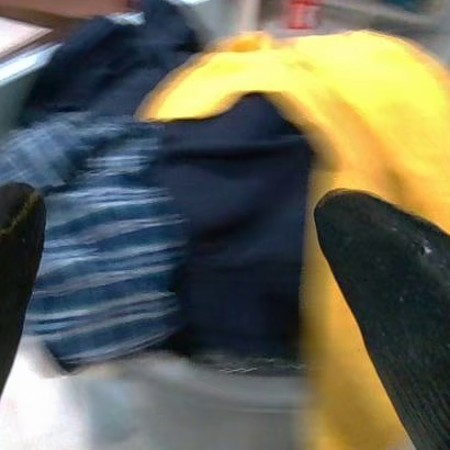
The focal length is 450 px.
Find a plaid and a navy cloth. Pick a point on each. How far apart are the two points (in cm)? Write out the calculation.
Plaid: at (103, 304), depth ≈ 23.4 cm
Navy cloth: at (110, 63), depth ≈ 42.3 cm
Offset across the image ≈ 18.1 cm
Depth offset = 42.3 − 23.4 = 18.9 cm
Distance = √(offset across the image² + depth offset²) = √(18.1² + 18.9²) = 26.2 cm
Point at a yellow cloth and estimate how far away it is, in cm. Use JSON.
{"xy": [393, 126], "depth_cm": 25.7}
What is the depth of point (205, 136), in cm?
25.4
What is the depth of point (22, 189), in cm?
9.2
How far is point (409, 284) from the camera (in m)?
0.071
